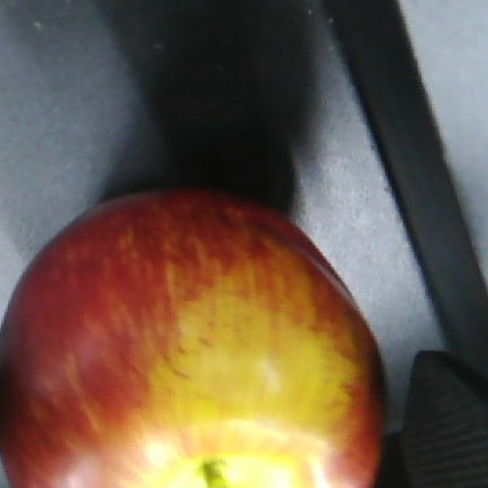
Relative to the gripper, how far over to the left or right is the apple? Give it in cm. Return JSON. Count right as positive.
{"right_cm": -0.1}
